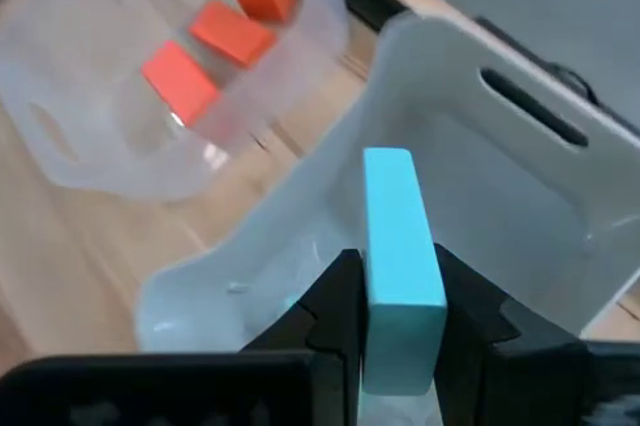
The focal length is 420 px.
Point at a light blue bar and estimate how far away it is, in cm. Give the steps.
Position in the image: (394, 250)
Edges: (365, 271), (439, 271)
Size in pixels = 439 - 365 = 74 px
Real size ≈ 1.4 cm
Depth = focal length * real size / size in pixels = 420 * 1.4 / 74 = 7.9 cm
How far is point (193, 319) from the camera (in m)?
0.208
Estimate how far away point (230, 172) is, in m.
0.289
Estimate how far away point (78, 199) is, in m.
0.314
